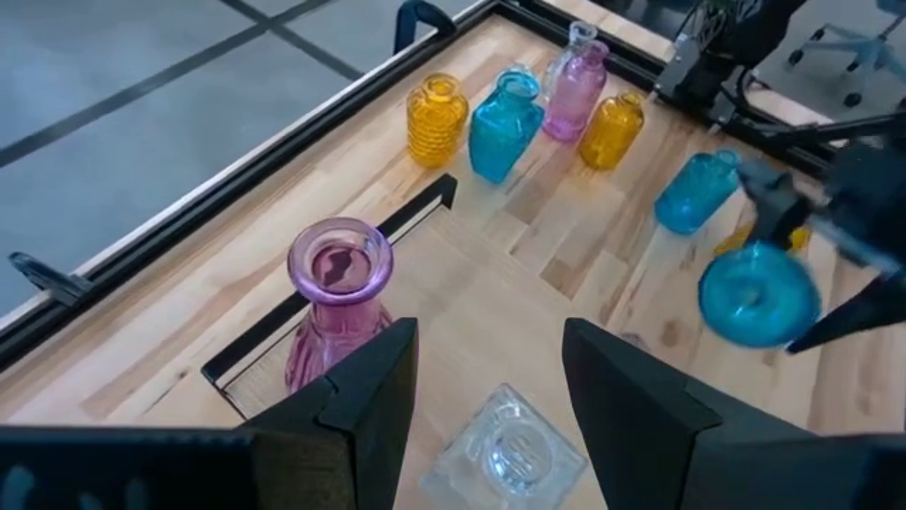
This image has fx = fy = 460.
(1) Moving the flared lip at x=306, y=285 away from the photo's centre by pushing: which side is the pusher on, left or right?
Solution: right
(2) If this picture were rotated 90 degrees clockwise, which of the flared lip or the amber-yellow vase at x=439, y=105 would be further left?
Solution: the flared lip
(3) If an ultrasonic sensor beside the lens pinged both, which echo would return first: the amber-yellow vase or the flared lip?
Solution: the flared lip
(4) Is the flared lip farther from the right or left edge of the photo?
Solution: right
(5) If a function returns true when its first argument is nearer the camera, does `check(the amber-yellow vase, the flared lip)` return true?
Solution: no
